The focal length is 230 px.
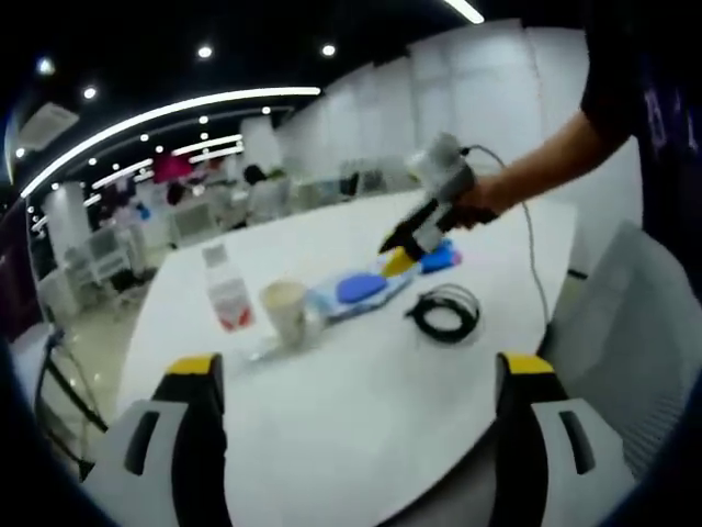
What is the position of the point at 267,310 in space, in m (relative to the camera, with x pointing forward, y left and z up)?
(0.302, 0.127, -0.071)

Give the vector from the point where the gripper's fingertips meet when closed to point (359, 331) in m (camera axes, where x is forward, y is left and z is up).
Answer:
(0.230, -0.004, -0.062)

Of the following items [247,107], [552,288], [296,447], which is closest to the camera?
[296,447]

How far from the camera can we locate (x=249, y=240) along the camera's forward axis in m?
0.866

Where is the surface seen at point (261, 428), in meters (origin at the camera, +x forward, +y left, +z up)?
(0.196, 0.110, -0.192)

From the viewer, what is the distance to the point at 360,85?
10.260 feet

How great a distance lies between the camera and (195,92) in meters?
2.497

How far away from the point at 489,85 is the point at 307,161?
4.318 meters

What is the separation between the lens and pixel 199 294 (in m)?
0.490

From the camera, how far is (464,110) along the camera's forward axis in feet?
6.526

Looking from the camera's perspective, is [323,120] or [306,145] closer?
[323,120]

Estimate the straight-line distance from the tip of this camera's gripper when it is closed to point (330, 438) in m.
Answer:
0.154

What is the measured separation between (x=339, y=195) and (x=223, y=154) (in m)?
4.197

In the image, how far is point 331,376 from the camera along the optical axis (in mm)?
274

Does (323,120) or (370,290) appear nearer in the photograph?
(370,290)

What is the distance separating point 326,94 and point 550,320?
509.0 centimetres

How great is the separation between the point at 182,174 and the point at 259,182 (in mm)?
1316

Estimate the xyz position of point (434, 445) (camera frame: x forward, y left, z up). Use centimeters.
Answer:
(16.9, -7.7, -18.6)

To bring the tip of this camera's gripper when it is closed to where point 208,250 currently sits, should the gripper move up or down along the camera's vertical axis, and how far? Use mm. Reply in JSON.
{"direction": "up", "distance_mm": 61}

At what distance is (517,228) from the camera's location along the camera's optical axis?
0.730m

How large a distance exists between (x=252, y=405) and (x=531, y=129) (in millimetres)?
2566

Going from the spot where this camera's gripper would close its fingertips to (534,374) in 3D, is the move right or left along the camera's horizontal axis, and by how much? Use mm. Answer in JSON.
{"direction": "right", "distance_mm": 79}

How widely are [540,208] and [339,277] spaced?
1296 mm

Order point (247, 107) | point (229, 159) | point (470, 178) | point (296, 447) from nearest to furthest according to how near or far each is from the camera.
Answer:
point (296, 447) < point (470, 178) < point (247, 107) < point (229, 159)

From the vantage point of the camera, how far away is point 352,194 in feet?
8.847

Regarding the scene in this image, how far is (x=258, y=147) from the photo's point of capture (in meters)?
4.778

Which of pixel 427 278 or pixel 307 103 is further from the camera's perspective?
pixel 307 103
